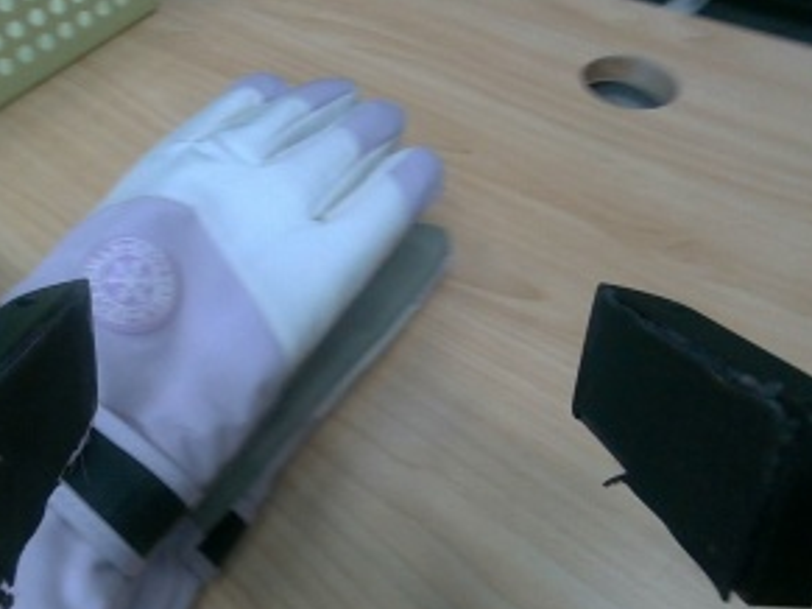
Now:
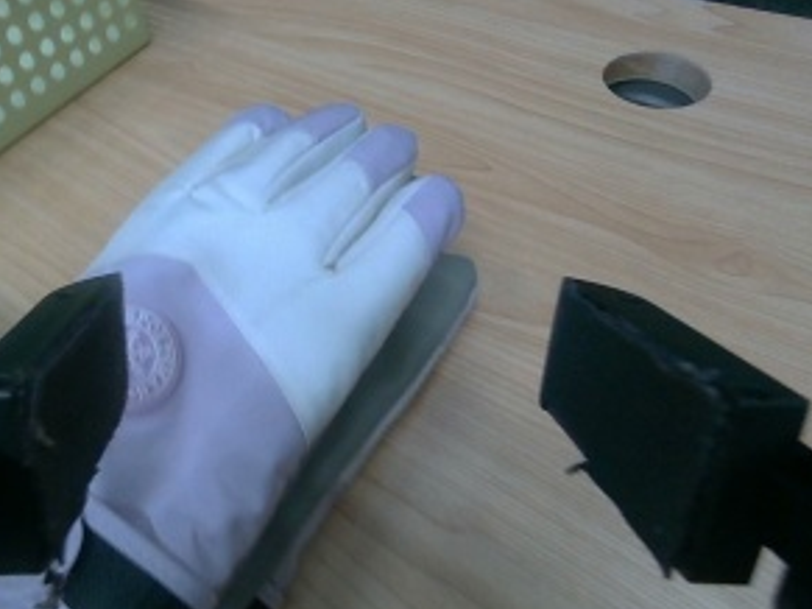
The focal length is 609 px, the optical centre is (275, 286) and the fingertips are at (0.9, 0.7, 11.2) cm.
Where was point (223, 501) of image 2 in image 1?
[210, 412]
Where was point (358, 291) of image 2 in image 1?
[343, 241]
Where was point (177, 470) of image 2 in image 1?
[168, 388]
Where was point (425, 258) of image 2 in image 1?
[404, 218]
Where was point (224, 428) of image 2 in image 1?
[214, 352]
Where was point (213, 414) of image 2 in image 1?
[205, 339]
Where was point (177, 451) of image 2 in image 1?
[169, 371]
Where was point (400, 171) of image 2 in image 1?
[387, 141]
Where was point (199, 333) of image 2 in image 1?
[196, 268]
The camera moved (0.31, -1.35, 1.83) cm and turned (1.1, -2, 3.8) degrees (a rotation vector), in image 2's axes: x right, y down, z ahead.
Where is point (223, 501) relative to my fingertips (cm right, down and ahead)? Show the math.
Same point in image 1: (210, 412)
Lens distortion: small
Without the rotation = (210, 412) rotated by (-1.1, 2, -3.8) degrees = (240, 427)
Shift in y = 427 − 501 = -74 px
Pixels from centre = 427 − 286 = 141 px
Depth = (focal length × move down − pixels from centre × move ahead) ÷ shift = (609 × (-1.35) − 141 × 1.83) ÷ (-74) = (-822.15 − 258.03) ÷ (-74) = -1080.18 ÷ (-74) = 14.6 cm
Right of the camera = (x − centre x) × depth ÷ focal length = (223 − 275) × 14.6 ÷ 609 = -1.2 cm
Down from the camera = (y − centre y) × depth ÷ focal length = (501 − 286) × 14.6 ÷ 609 = 5.2 cm
From the fingertips = (right, down, depth) − fingertips = (-1.2, 5.2, 14.6) − (0.9, 0.7, 11.2) = (-2.1, 4.5, 3.4) cm
Between the fingers? no
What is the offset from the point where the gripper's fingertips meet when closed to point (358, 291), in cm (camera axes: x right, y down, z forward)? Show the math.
Same point in image 1: (343, 241)
Lens distortion: small
Without the rotation = (343, 241) rotated by (-1.1, 2, -3.8) degrees = (362, 247)
Shift in y = 247 − 291 = -44 px
Pixels from centre = 247 − 286 = -39 px
Depth = (focal length × move down − pixels from centre × move ahead) ÷ shift = (609 × (-1.35) − (-39) × 1.83) ÷ (-44) = (-822.15 − (-71.37)) ÷ (-44) = -750.78 ÷ (-44) = 17.1 cm
Right of the camera = (x − centre x) × depth ÷ focal length = (358 − 275) × 17.1 ÷ 609 = 2.3 cm
Down from the camera = (y − centre y) × depth ÷ focal length = (291 − 286) × 17.1 ÷ 609 = 0.1 cm
From the fingertips = (right, down, depth) − fingertips = (2.3, 0.1, 17.1) − (0.9, 0.7, 11.2) = (1.4, -0.6, 5.9) cm
Between the fingers? no
